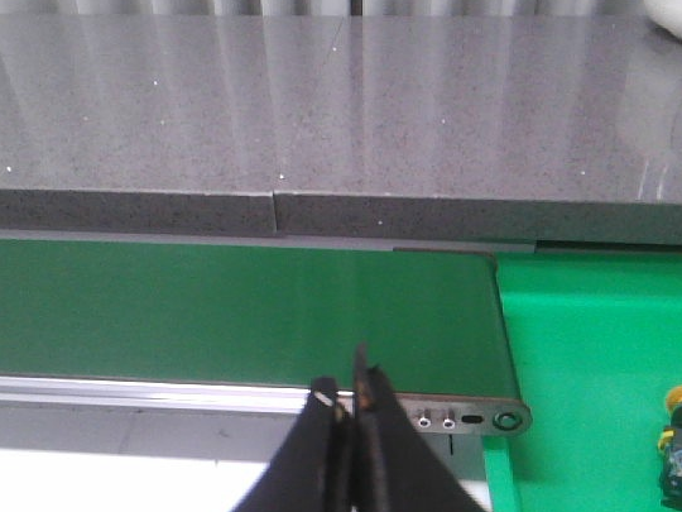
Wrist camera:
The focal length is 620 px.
(1) Could you estimate how much farther the counter at 318,104 is from the camera than the belt at 217,311? Reply in plain English.
Solution: Depth difference is 27.2 cm.
(2) How far is point 331,187 from where the picture was taken? Reply in plain English.
Solution: Maybe 52.8 cm.
(3) point 344,446 or point 310,221 nearer to camera
Reply in plain English.
Solution: The nearer one is point 344,446.
(4) Which lies at the greater depth: the tray at 608,344 or point 447,376? Reply in plain English.
Solution: It's the tray at 608,344.
